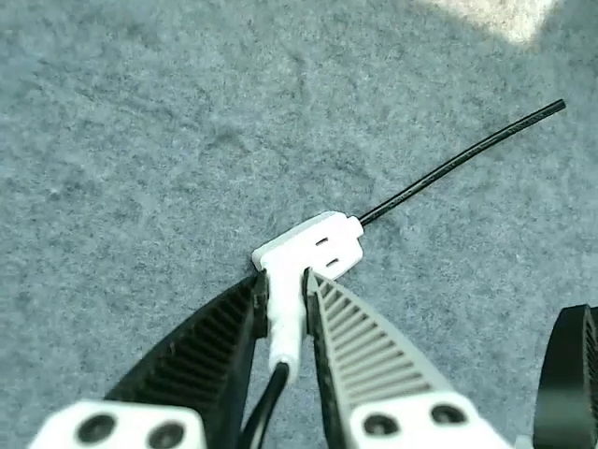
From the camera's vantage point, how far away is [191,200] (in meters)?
0.205

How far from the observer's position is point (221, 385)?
0.087 m

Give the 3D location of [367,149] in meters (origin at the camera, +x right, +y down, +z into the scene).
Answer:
(0.036, -0.040, 0.225)

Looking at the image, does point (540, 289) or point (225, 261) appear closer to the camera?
point (225, 261)

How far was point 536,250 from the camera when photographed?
26.4cm

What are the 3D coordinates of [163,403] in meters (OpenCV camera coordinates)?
(-0.025, 0.033, 0.079)

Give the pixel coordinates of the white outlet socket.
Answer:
(319, 248)

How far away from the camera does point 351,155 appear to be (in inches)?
8.80

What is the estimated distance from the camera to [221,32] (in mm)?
200

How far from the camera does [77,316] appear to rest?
19.7 centimetres

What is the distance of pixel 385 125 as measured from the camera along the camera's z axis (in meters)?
0.227

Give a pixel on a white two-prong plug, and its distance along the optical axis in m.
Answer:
(284, 324), 0.123 m

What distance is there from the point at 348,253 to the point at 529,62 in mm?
160

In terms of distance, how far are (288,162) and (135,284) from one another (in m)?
0.095

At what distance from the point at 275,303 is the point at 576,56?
25.2cm

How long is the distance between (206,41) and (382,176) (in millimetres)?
111

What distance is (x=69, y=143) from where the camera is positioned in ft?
0.617

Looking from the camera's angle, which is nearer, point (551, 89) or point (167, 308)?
point (167, 308)

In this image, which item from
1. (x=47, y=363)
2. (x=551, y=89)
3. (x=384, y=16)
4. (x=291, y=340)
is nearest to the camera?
(x=291, y=340)
